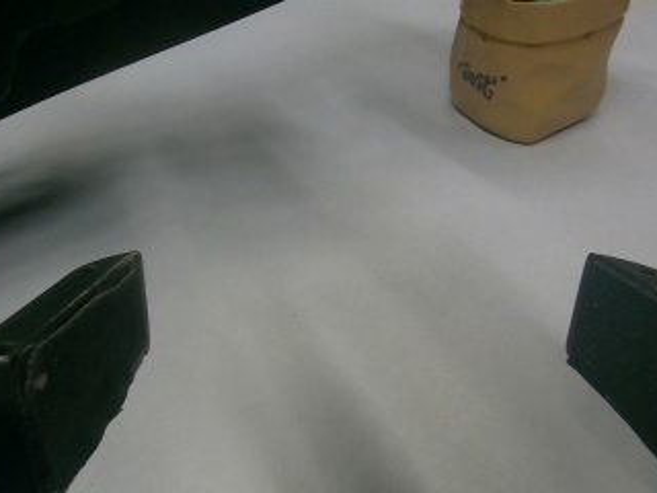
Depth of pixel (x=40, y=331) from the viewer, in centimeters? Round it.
6 centimeters

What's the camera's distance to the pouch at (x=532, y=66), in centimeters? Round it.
22 centimeters

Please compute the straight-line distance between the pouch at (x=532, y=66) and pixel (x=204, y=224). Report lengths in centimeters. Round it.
19 centimeters

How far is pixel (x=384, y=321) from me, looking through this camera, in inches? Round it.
8 inches

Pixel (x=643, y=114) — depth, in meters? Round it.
0.25 meters

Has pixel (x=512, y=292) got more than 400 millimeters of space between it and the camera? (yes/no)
no

